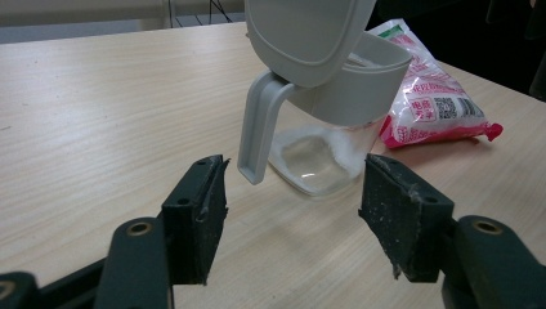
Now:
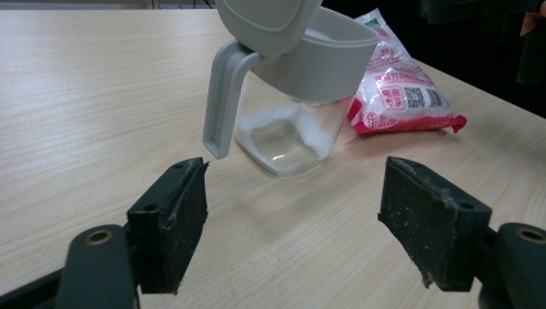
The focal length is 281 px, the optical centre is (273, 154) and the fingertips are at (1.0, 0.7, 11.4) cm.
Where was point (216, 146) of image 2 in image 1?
[252, 172]
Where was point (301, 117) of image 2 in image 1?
[334, 139]
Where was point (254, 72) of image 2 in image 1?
[288, 100]
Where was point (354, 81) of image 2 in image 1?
[387, 103]
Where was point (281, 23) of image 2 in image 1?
[321, 57]
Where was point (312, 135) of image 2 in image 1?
[343, 154]
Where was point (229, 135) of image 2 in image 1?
[265, 162]
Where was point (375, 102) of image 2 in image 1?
[404, 115]
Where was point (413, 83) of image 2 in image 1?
[443, 93]
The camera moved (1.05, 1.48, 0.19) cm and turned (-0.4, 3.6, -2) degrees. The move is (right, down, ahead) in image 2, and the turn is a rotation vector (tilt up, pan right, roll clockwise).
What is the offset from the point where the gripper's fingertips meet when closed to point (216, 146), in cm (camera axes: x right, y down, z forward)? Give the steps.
In image 1: (252, 172)
Lens distortion: small
Corrected for the turn = (252, 172) rotated by (0.4, -3.6, 2) degrees = (234, 169)
Shift in y = 169 − 146 = 23 px
Pixels from centre = 169 − 154 = 15 px
Depth = (focal length × move down − pixels from centre × move ahead) / shift = (281 × 1.48 − 15 × 0.19) / 23 = (415.88 − 2.85) / 23 = 413.03 / 23 = 18.0 cm
Right of the camera = (x − centre x) × depth / focal length = (216 − 273) × 18.0 / 281 = -3.7 cm
Down from the camera = (y − centre y) × depth / focal length = (146 − 154) × 18.0 / 281 = -0.5 cm
From the fingertips = (right, down, depth) − fingertips = (-3.7, -0.5, 18.0) − (1.0, 0.7, 11.4) = (-4.7, -1.2, 6.6) cm
If I closed now, would that point be between the fingertips? no
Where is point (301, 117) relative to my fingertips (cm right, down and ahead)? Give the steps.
In image 1: (334, 139)
Lens distortion: small
Corrected for the turn = (334, 139) rotated by (0.4, -3.6, 2) degrees = (316, 139)
Shift in y = 139 − 117 = 22 px
Pixels from centre = 139 − 154 = -15 px
Depth = (focal length × move down − pixels from centre × move ahead) / shift = (281 × 1.48 − (-15) × 0.19) / 22 = (415.88 − (-2.85)) / 22 = 418.73 / 22 = 19.0 cm
Right of the camera = (x − centre x) × depth / focal length = (301 − 273) × 19.0 / 281 = 1.9 cm
Down from the camera = (y − centre y) × depth / focal length = (117 − 154) × 19.0 / 281 = -2.5 cm
From the fingertips = (right, down, depth) − fingertips = (1.9, -2.5, 19.0) − (1.0, 0.7, 11.4) = (0.9, -3.2, 7.6) cm
If I closed now, would that point be between the fingertips? no
